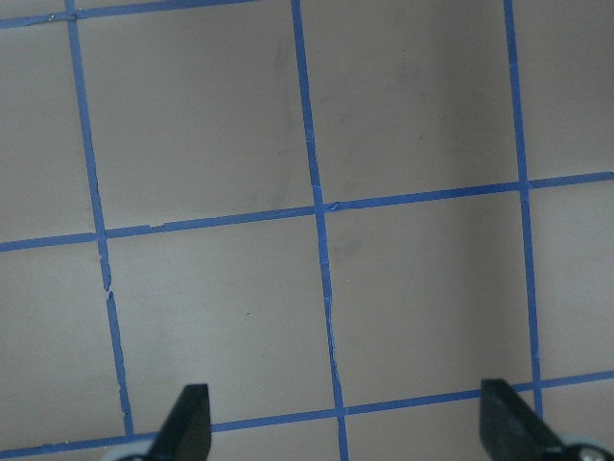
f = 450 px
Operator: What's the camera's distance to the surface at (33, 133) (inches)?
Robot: 18.9 in
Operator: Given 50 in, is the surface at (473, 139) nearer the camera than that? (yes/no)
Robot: yes
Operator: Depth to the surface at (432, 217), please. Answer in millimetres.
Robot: 506 mm
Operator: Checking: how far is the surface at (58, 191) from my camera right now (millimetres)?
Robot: 486 mm
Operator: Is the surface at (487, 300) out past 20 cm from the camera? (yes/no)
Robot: yes
